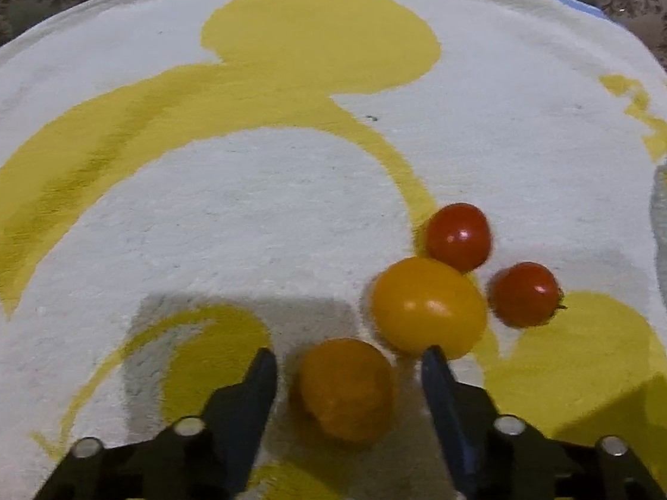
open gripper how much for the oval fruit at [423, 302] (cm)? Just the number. 4.1
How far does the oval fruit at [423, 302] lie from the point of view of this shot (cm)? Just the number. 11.6
